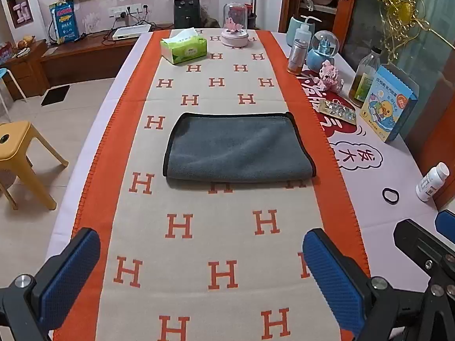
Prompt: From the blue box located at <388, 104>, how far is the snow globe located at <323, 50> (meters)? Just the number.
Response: 0.311

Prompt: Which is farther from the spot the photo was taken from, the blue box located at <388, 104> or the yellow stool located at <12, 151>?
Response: yellow stool

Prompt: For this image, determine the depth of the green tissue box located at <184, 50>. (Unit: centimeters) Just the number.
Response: 74.0

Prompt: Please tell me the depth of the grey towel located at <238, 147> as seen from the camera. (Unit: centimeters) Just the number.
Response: 49.1

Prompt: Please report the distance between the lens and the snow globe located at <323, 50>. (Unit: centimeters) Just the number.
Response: 68.2

